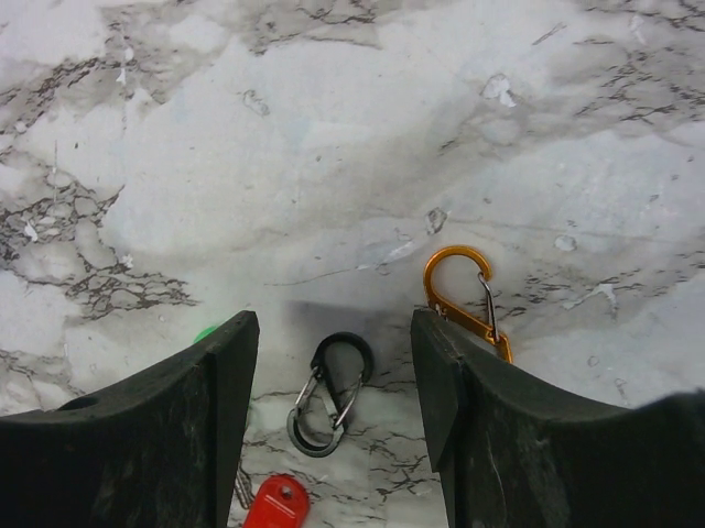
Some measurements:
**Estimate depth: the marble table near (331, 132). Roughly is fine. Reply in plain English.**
The marble table near (331, 132) lies at roughly 15cm from the camera.

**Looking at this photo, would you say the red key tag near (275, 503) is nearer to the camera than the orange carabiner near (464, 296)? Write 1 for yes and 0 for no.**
0

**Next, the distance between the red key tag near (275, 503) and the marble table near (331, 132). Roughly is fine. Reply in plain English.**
A string stretched from the red key tag near (275, 503) to the marble table near (331, 132) would measure 15cm.

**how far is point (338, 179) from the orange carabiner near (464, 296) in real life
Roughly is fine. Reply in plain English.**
The straight-line distance between the orange carabiner near (464, 296) and point (338, 179) is 6cm.

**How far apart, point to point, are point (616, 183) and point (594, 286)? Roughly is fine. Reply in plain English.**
The segment joining point (616, 183) and point (594, 286) has a length of 3cm.

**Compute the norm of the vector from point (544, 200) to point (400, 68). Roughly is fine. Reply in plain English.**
The estimated distance from point (400, 68) to point (544, 200) is 6cm.

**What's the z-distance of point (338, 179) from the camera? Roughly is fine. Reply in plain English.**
The estimated depth of point (338, 179) from the camera is 15cm.

